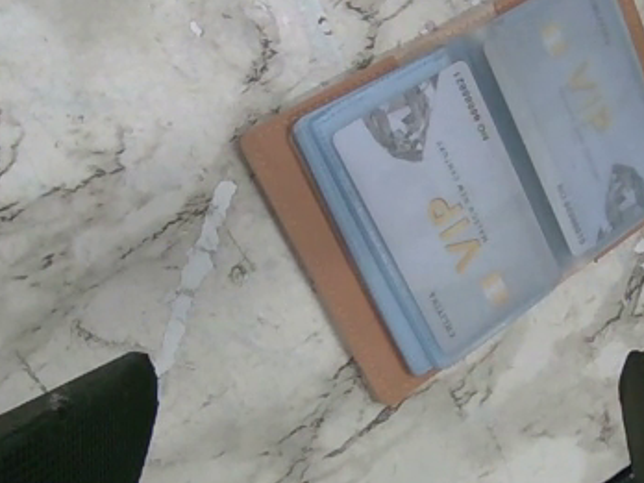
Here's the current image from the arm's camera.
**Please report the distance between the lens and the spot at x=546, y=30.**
The spot at x=546, y=30 sits about 0.273 meters away.

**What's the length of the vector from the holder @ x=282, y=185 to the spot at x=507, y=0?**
0.105 meters or so.

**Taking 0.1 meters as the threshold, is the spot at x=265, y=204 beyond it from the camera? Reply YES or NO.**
YES

